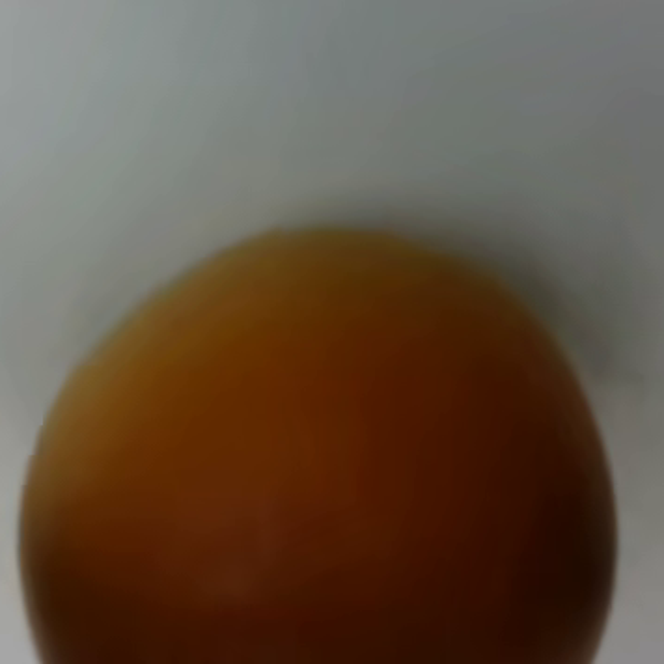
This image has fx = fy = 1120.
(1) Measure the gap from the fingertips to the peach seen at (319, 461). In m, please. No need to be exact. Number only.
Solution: 0.02
